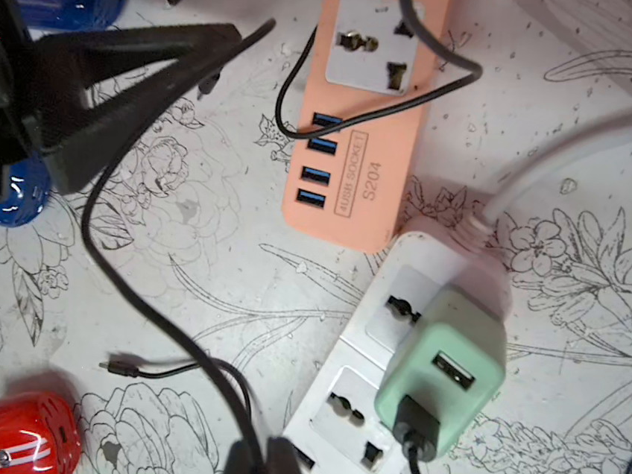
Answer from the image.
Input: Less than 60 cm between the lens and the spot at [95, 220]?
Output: yep
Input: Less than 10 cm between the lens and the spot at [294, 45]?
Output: nope
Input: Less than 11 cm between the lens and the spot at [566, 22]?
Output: nope
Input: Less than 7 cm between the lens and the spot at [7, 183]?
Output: nope
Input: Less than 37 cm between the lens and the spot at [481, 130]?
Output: yep
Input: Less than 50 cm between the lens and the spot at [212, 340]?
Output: yep
